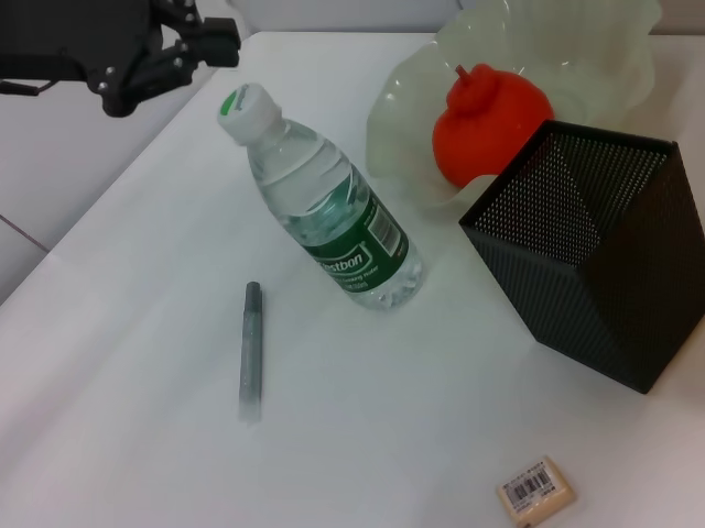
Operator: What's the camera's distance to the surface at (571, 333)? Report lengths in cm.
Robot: 33.7
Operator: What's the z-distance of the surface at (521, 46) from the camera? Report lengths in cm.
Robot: 52.9
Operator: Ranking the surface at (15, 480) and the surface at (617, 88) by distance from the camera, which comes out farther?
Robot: surface at (15, 480)
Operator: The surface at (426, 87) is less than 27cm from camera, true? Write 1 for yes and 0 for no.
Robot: 0
